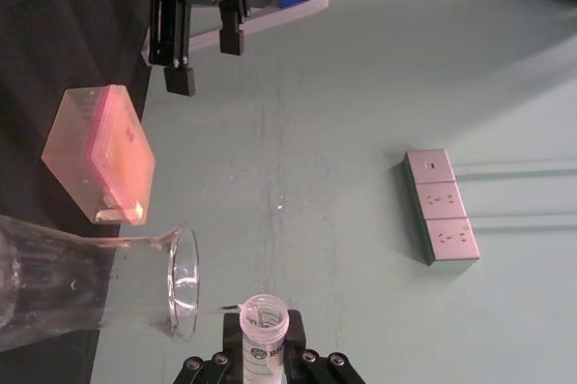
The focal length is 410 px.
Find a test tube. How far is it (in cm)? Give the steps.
Location: (264, 317)
Edges: (243, 349), (283, 349)
Span in pixels = 283 - 243 = 40 px
Actual span ≈ 1.4 cm
Depth = focal length · actual span / span in pixels = 410 · 1.4 / 40 = 14.3 cm
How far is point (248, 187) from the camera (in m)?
0.89
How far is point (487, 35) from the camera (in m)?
1.08
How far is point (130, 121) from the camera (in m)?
0.37
